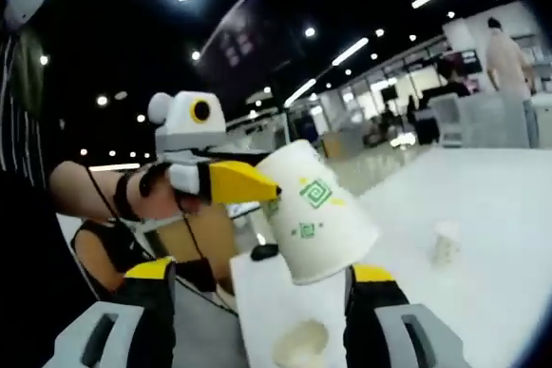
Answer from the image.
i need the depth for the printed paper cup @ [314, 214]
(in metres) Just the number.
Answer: 0.113
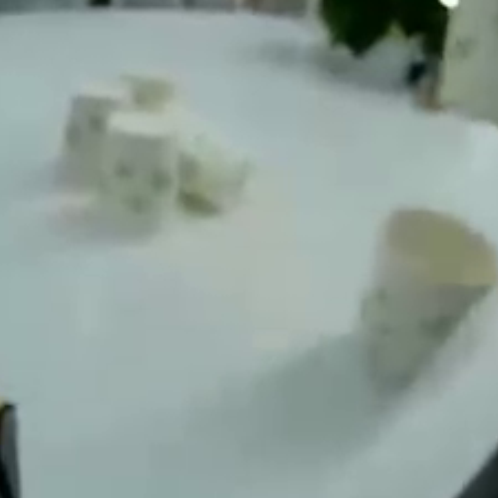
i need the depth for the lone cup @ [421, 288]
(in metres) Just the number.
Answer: 0.221
